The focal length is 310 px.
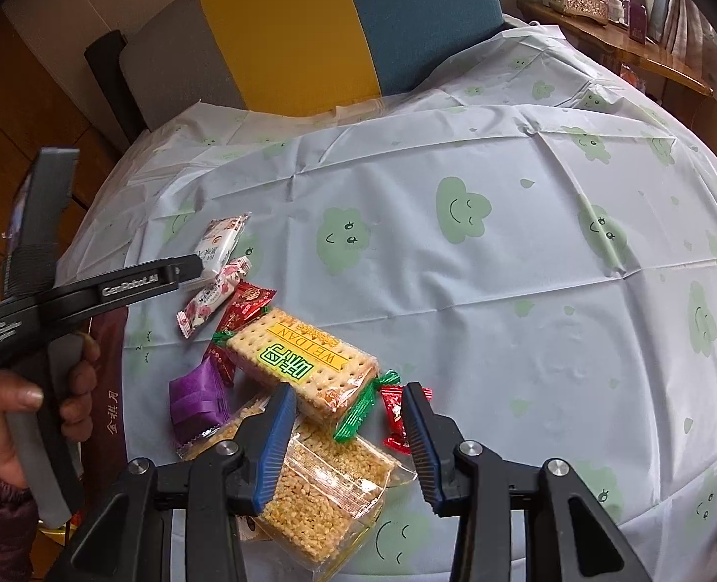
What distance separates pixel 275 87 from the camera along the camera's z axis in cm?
67.3

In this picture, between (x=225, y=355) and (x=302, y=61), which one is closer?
(x=225, y=355)

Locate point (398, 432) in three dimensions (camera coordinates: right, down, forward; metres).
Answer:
(0.022, 0.076, 0.152)

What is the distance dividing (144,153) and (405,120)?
0.654 metres

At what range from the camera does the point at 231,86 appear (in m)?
0.663

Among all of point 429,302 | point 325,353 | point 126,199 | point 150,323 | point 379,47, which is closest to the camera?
point 325,353

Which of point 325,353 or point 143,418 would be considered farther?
point 143,418

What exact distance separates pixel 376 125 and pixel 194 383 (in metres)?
0.304

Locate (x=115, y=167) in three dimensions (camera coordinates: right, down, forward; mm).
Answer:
(-733, -393, 656)

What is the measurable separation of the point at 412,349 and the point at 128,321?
0.951ft

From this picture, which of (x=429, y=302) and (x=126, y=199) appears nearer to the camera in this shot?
(x=429, y=302)

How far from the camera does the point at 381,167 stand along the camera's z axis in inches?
10.52

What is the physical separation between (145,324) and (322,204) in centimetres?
21.2

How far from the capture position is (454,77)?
1.870 feet

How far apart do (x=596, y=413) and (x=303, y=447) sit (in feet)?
0.575

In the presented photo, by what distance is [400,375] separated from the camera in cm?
17.9

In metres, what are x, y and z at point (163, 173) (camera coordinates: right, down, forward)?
(-0.342, -0.215, 0.432)

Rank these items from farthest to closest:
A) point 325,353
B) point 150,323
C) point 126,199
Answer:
point 126,199 → point 150,323 → point 325,353

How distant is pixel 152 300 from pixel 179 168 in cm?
29.5

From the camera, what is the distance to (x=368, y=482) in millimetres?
133

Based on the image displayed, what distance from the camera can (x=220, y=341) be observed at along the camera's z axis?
0.182m

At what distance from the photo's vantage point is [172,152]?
18.89 inches

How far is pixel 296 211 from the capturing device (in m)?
0.267
